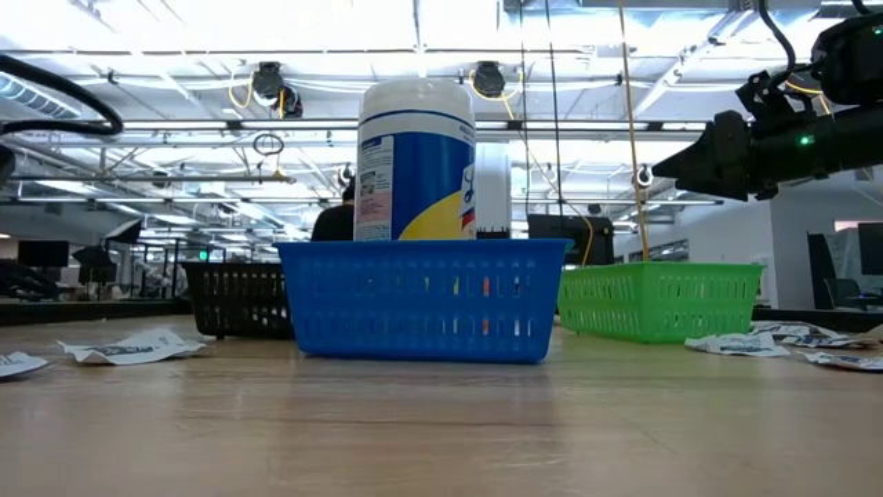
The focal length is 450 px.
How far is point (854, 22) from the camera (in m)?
0.411
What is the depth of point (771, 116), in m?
0.453
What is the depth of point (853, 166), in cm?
42.5
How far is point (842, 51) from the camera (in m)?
0.418
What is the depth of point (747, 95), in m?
0.472
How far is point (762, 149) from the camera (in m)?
0.456
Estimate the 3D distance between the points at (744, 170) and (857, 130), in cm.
10.2
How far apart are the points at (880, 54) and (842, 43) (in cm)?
3.1
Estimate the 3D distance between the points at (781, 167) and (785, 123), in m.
0.043
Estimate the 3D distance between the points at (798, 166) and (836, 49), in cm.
11.1
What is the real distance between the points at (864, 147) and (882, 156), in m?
0.018
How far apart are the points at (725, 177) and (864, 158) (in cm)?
11.9
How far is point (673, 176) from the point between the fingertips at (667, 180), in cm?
5.4
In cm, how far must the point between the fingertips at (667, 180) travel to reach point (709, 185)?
5.5
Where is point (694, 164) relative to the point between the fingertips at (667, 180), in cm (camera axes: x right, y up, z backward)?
-0.5, 0.6, 6.8
